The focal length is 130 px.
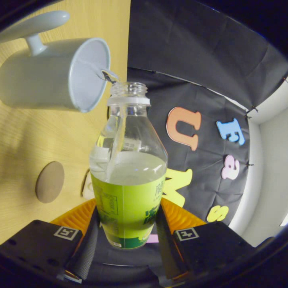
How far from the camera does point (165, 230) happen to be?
0.075m

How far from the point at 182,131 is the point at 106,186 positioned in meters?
0.853

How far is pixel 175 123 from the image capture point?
34.06 inches

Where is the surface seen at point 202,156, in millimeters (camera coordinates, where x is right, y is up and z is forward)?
(438, -100, 884)

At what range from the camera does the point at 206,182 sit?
85.5 cm

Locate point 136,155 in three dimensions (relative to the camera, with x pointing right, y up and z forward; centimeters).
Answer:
(-0.5, -0.8, 8.2)

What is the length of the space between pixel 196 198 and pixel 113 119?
95.9 centimetres

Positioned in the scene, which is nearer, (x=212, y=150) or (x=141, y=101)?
(x=141, y=101)

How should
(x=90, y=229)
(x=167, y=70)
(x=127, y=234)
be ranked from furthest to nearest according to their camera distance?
(x=167, y=70)
(x=127, y=234)
(x=90, y=229)

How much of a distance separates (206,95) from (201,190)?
90.9 centimetres

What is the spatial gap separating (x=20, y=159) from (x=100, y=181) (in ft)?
0.652

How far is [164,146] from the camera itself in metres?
0.823

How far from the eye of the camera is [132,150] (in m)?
0.083

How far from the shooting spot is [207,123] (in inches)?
37.10

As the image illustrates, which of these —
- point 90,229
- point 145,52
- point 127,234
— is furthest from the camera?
point 145,52

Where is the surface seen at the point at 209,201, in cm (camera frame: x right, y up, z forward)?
(54.0, -51.2, 83.5)

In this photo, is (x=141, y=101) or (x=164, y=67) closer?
(x=141, y=101)

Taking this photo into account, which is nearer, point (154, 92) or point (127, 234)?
point (127, 234)

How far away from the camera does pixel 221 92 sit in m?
1.012

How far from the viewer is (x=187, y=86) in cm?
93.7

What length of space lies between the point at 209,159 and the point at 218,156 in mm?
116

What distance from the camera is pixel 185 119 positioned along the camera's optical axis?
89.3cm

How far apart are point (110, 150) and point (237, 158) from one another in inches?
51.94
